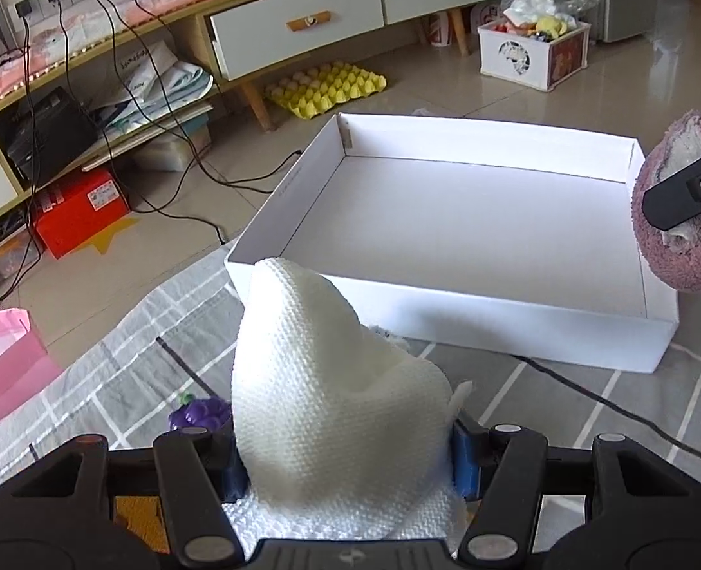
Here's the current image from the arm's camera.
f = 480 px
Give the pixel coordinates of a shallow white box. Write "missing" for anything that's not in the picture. (457, 221)
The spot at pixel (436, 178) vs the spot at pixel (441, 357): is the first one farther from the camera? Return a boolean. true
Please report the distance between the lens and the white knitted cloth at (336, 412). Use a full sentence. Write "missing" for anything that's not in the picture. The white knitted cloth at (336, 412) sits 9.8 centimeters from the camera.
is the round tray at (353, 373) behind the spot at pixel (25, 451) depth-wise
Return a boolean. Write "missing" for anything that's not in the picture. missing
